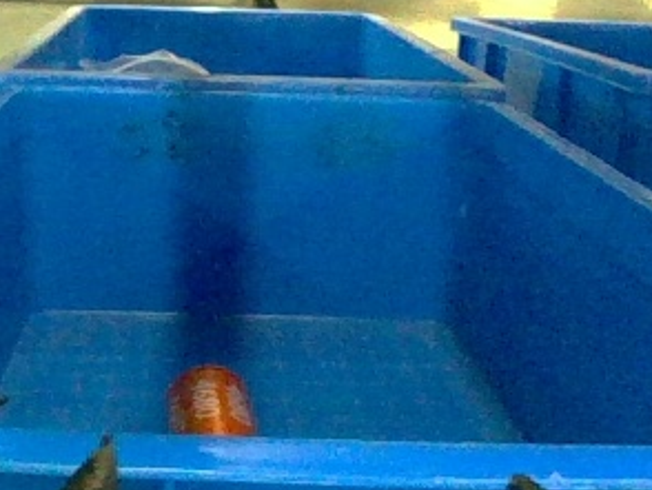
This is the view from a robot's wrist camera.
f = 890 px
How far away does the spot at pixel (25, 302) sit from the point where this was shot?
56.6 cm.
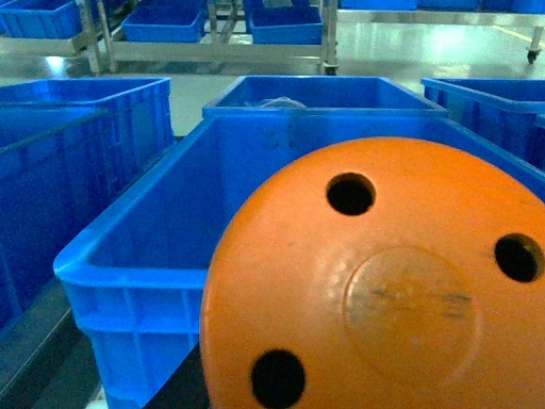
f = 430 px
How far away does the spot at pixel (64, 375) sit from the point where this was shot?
37.3 cm.
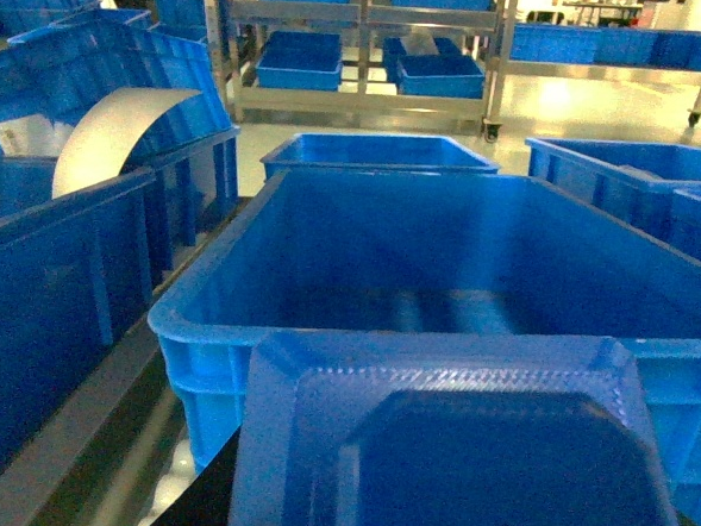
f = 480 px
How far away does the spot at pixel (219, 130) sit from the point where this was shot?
90.5 cm.
